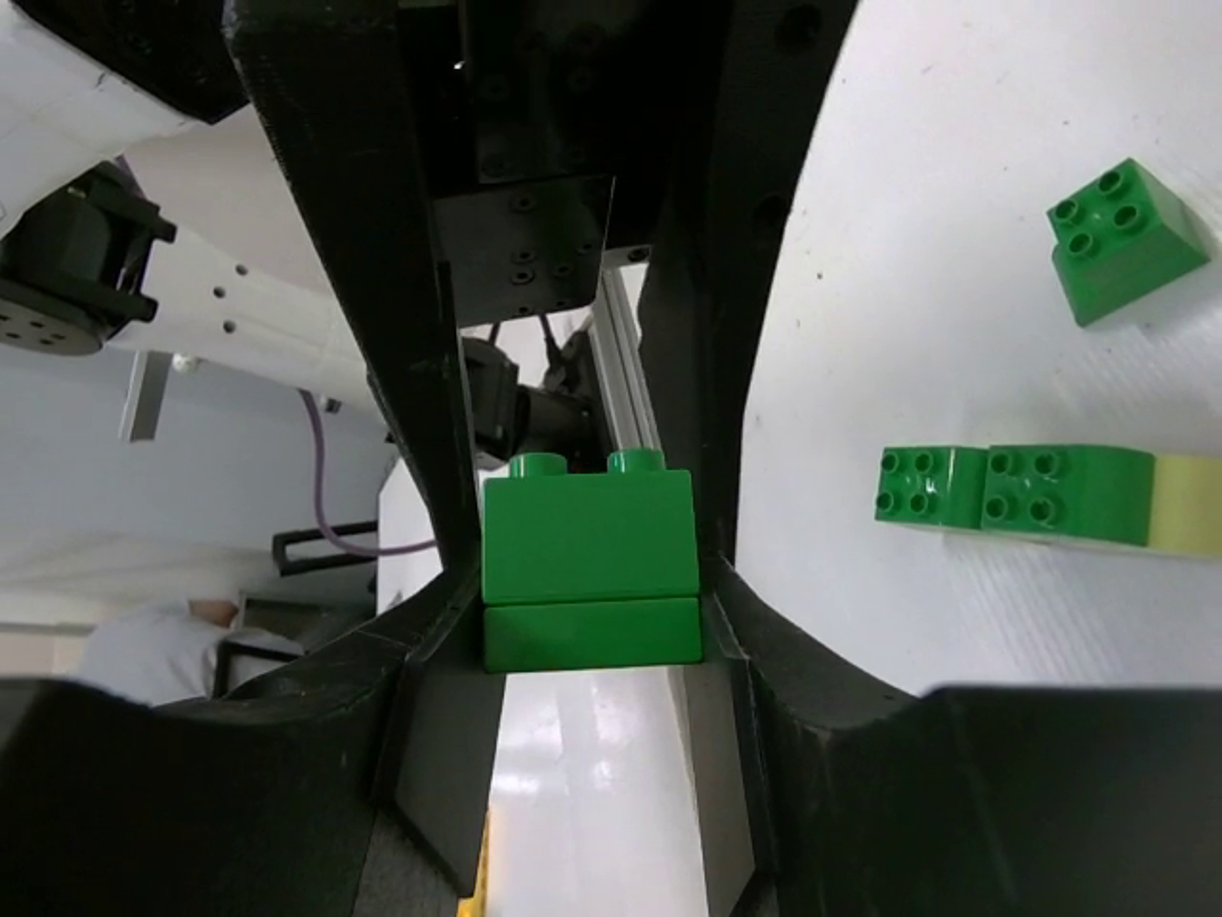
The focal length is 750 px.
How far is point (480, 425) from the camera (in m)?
0.553
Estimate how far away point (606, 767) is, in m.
0.515
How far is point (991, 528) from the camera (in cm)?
26.8
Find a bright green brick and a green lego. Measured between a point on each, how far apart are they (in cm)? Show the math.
Bright green brick: at (1054, 491), depth: about 25.1 cm
Green lego: at (1127, 234), depth: about 25.7 cm
Gap across the image: about 9.4 cm
Depth gap = 25.7 - 25.1 = 0.6 cm
Total distance = sqrt(gap across the image^2 + depth gap^2) = sqrt(9.4^2 + 0.6^2) = 9.4 cm
